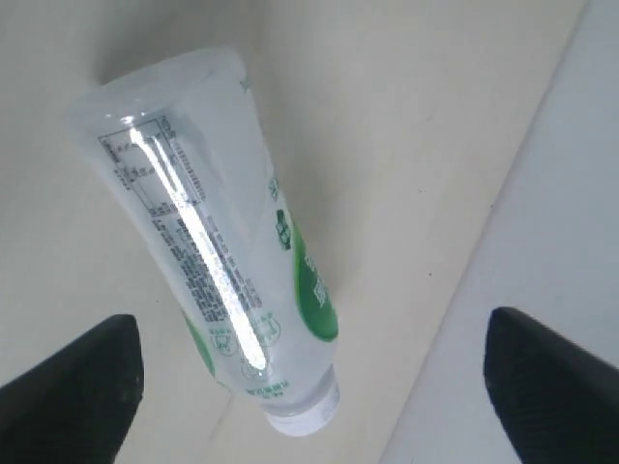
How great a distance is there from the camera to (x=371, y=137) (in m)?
0.269

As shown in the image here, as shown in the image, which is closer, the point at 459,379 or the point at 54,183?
the point at 54,183

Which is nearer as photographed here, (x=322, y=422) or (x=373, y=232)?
(x=322, y=422)

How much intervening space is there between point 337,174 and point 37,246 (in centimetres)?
14.7

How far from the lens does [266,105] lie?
0.231 m

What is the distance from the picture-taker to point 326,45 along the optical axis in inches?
9.42

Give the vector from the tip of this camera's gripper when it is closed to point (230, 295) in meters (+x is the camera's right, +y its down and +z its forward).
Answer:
(-0.030, -0.003, 0.057)

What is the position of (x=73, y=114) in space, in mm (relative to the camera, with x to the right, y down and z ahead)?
(-73, -31, 150)

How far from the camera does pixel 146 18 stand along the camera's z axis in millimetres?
195

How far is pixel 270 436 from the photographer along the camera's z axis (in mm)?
290

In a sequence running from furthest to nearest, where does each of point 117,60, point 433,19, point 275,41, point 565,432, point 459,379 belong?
point 459,379
point 433,19
point 275,41
point 117,60
point 565,432

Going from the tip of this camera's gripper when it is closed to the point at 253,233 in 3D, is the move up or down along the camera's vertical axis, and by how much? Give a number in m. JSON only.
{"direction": "up", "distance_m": 0.027}

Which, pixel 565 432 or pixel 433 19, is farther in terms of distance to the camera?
pixel 433 19

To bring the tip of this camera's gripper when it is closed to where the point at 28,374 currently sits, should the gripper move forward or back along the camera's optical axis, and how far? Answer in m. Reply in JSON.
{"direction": "back", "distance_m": 0.032}

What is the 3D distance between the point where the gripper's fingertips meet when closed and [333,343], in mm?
97

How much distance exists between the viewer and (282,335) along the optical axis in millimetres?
191

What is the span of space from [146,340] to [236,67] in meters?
0.141

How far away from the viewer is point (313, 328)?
7.83 inches

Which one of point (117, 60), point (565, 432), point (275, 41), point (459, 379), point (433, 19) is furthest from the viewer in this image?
point (459, 379)

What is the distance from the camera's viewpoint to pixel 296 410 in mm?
222

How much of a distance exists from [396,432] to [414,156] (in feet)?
0.649

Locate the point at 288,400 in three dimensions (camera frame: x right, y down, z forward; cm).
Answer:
(-0.9, 8.3, 21.4)

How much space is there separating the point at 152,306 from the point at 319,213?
0.099 metres

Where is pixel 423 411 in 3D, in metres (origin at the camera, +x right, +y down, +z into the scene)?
(0.079, 0.135, 0.327)

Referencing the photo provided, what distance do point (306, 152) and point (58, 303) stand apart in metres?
0.134

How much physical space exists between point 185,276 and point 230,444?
5.81 inches

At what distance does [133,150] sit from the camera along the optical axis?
0.148m
